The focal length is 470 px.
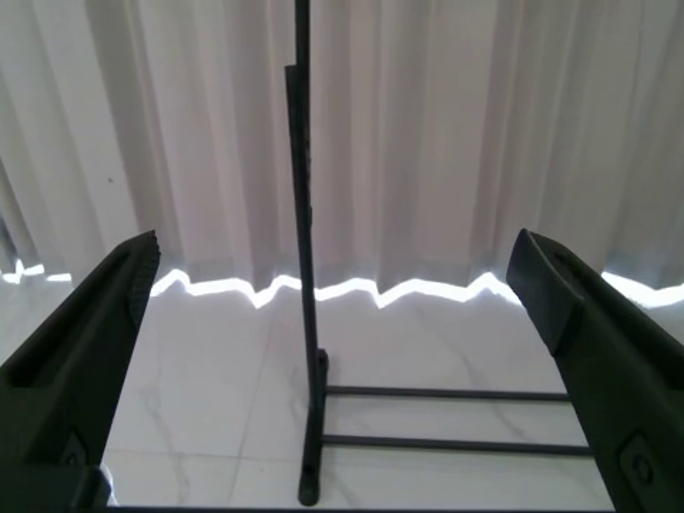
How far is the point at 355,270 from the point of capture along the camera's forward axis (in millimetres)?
1512

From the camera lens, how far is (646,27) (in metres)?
1.177

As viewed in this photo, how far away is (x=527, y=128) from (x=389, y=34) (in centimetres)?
45.3

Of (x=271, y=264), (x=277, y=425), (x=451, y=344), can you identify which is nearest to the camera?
(x=277, y=425)

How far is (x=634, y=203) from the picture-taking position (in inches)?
56.63

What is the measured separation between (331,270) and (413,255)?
266 millimetres

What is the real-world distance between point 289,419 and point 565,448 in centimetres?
57.4

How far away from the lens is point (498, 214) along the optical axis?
4.749 ft

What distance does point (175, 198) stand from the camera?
4.546 ft

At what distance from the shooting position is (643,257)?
1506 millimetres

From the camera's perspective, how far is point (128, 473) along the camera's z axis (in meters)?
0.915

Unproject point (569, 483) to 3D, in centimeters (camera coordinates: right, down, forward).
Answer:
(43.0, 43.5, 92.6)

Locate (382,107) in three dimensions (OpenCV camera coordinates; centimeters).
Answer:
(10.4, -39.8, 125.5)

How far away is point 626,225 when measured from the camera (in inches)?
58.24

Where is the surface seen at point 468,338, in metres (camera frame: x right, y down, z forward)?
(0.332, 0.219, 1.278)

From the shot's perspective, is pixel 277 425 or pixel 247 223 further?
pixel 247 223

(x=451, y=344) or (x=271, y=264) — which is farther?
(x=271, y=264)

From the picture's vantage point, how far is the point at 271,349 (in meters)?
1.224

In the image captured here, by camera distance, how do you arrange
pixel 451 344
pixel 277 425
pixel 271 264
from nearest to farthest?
pixel 277 425
pixel 451 344
pixel 271 264

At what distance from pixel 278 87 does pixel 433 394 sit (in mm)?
873

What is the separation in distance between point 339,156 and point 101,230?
0.794 m

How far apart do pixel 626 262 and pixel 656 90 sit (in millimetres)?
512
